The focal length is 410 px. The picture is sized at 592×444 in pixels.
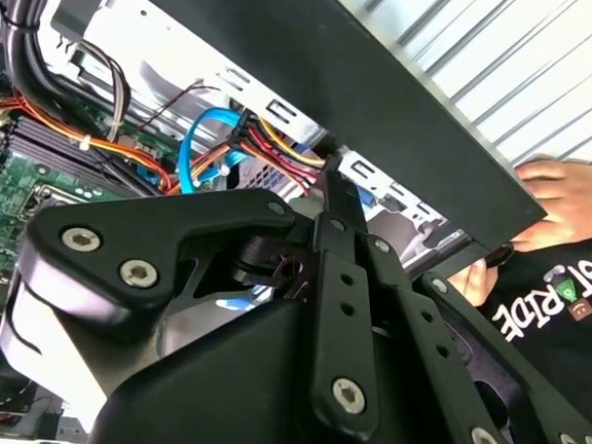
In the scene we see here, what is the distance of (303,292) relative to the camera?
96mm

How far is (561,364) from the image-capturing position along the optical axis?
575 millimetres

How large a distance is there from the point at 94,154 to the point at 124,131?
0.244ft

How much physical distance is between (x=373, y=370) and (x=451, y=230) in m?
0.164

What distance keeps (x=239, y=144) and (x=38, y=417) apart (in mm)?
352

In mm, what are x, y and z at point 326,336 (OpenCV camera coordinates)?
(6, 21, 74)

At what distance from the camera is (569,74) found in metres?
0.351

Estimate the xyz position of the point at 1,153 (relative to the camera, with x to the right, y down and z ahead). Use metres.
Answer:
(-0.234, -0.054, 0.325)

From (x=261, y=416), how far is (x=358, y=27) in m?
0.117

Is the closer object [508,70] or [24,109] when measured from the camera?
[24,109]

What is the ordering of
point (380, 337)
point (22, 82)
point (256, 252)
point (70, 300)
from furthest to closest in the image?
point (22, 82), point (256, 252), point (380, 337), point (70, 300)

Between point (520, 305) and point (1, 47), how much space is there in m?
0.693

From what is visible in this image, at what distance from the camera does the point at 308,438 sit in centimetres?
6.2

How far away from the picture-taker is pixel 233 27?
0.412 ft

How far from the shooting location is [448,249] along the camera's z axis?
0.228 m

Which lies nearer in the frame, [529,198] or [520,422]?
[520,422]

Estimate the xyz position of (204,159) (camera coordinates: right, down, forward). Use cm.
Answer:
(-6.4, -4.4, 28.7)

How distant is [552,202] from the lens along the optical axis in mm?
417

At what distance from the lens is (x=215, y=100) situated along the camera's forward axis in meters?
0.333

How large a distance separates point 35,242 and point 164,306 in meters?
0.024

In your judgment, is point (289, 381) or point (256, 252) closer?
point (289, 381)

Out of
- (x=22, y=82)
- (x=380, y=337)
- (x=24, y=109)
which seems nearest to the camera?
(x=380, y=337)

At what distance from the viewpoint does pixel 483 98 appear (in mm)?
363
